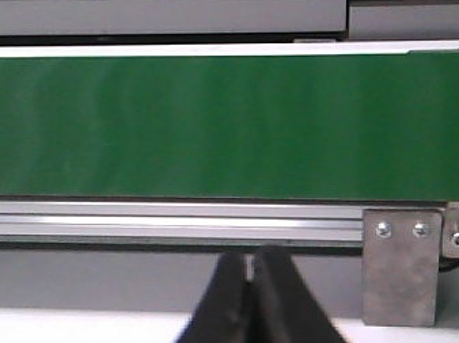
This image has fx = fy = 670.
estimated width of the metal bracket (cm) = 3.3
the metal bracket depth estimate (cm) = 29.3
